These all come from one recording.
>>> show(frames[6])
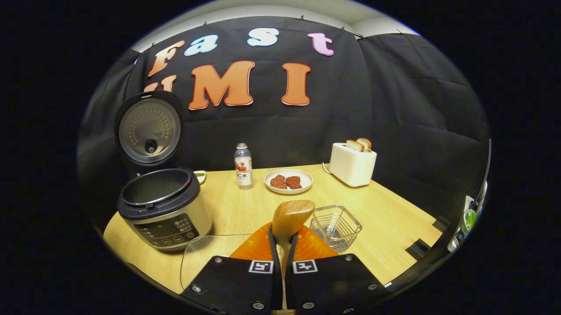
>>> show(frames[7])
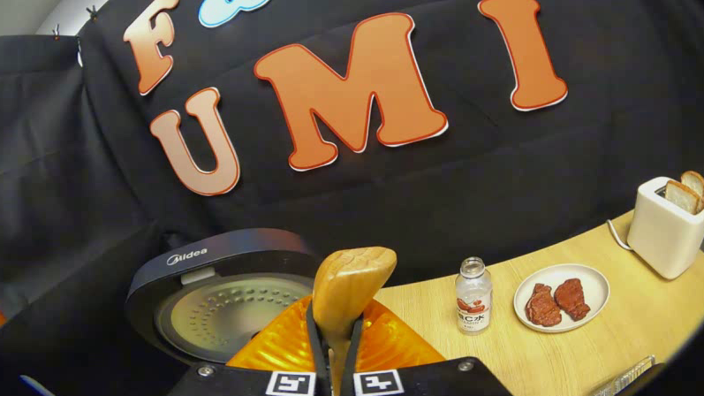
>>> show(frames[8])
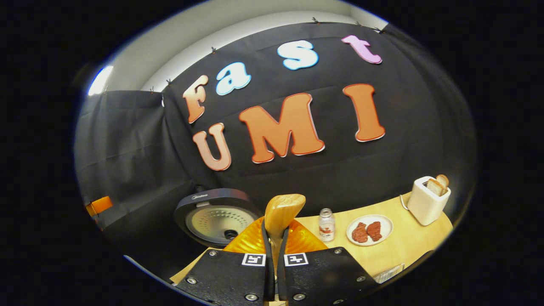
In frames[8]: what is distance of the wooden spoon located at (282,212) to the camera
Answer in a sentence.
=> The image puts the wooden spoon located at (282,212) at a depth of 10.2 cm.
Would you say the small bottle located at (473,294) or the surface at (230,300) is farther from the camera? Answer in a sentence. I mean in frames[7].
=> Comparing how far the small bottle located at (473,294) and the surface at (230,300) are from the camera, the farther is the small bottle located at (473,294).
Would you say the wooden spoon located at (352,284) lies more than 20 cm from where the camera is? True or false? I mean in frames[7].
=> False
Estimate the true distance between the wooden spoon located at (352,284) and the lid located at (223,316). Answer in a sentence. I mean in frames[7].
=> The distance separating the wooden spoon located at (352,284) and the lid located at (223,316) is roughly 21.0 cm.
